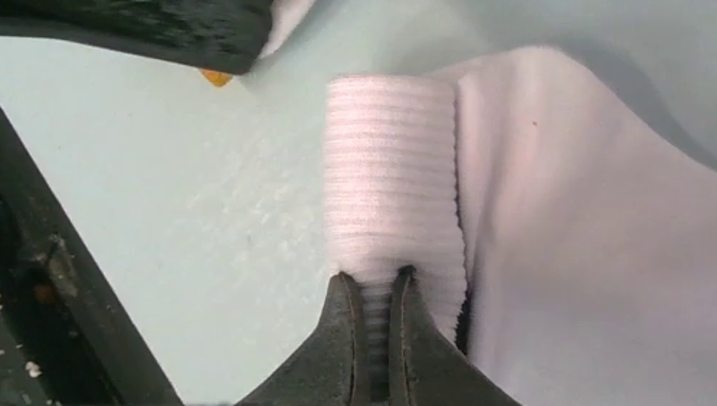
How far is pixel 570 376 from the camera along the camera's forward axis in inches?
5.85

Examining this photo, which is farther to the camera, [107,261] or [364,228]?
[107,261]

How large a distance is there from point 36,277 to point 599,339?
0.198m

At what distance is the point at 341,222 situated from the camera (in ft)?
0.463

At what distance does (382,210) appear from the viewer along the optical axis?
0.454ft

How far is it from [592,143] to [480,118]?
2.7 centimetres

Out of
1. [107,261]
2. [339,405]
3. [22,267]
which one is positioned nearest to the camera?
[339,405]

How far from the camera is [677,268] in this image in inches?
5.61

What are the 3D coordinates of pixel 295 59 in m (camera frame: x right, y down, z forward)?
(-0.018, -0.042, 0.184)

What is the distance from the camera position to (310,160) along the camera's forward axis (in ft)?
0.594

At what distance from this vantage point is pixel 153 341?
197 mm

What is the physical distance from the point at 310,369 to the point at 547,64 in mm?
97

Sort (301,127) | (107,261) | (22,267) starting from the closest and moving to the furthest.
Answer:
1. (301,127)
2. (107,261)
3. (22,267)

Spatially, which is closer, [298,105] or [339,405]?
[339,405]

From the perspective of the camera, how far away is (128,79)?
0.205 metres

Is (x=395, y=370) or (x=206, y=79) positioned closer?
(x=395, y=370)

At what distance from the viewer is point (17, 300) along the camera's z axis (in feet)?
0.732

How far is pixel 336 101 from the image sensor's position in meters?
0.145

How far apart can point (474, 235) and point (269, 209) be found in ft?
0.212

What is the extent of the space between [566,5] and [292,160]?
3.37 inches

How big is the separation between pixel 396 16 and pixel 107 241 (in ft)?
0.383

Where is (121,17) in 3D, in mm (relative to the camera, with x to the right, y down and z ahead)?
(-33, -25, 88)

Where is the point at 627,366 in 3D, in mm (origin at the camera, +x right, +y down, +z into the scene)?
(65, 39, 145)
